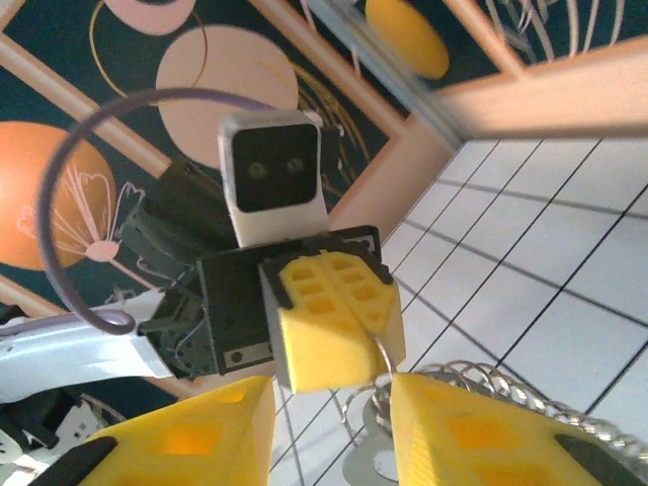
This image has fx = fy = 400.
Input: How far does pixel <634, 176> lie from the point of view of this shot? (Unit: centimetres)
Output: ~43.0 cm.
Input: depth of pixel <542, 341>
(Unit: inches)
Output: ~15.7 in.
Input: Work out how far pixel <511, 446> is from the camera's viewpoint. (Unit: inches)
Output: ~2.5 in.
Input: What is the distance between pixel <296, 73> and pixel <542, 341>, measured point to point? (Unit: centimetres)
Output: ~60.8 cm.
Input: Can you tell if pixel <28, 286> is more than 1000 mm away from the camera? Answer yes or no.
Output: No.
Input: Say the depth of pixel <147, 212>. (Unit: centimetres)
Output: ~24.7 cm.
